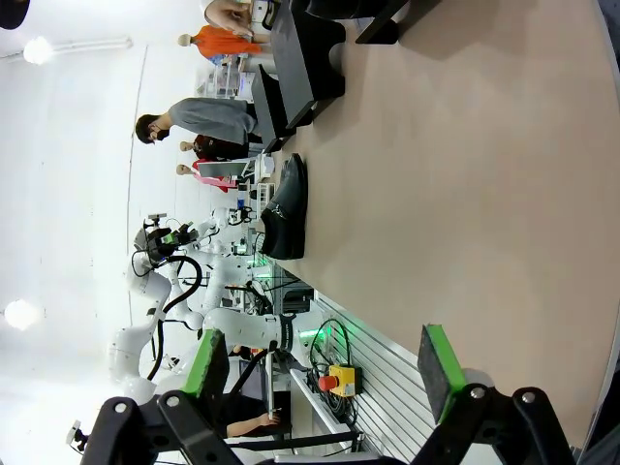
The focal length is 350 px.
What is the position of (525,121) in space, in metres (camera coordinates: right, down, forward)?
(0.169, -0.093, 0.229)

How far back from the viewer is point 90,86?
14.277 ft

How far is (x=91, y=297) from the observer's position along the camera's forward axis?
14.458ft

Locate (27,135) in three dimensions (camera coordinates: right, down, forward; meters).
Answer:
(-4.391, -1.626, 3.971)

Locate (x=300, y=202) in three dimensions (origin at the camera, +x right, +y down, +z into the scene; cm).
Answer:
(-2.5, -9.2, 86.3)

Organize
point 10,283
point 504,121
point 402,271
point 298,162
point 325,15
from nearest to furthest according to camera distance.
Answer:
point 504,121
point 325,15
point 402,271
point 298,162
point 10,283

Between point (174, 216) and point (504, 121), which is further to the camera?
point (174, 216)

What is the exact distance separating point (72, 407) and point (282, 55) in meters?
5.267

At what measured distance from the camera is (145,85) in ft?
15.395

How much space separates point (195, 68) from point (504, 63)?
5.737 m

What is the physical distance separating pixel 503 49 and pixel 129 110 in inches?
220.62

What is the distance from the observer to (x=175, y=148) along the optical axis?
16.013 ft

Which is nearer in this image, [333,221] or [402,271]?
[402,271]

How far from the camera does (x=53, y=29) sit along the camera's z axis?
3.648 meters

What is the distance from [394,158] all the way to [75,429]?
2.846ft

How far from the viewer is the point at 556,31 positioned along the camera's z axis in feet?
0.591

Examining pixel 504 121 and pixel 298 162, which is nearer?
pixel 504 121

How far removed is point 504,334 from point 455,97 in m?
0.231

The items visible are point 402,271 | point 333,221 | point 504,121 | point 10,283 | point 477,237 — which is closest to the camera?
point 504,121

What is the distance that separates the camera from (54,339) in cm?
414.8

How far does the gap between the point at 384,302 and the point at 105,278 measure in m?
5.102

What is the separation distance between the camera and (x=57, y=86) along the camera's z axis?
4.120 meters

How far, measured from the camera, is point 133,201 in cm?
466.5
